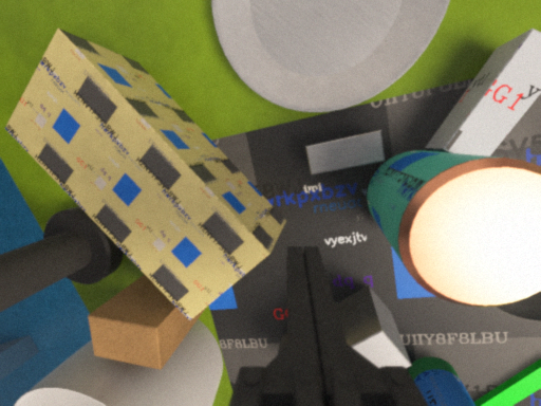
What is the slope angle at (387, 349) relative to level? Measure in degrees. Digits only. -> 1
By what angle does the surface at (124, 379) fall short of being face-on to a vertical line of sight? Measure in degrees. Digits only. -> 89
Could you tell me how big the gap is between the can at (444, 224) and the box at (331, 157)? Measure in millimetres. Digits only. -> 6
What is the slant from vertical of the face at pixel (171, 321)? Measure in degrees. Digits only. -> 0
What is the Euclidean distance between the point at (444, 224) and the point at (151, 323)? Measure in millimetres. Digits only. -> 202
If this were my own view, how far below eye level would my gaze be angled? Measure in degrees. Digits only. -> 72
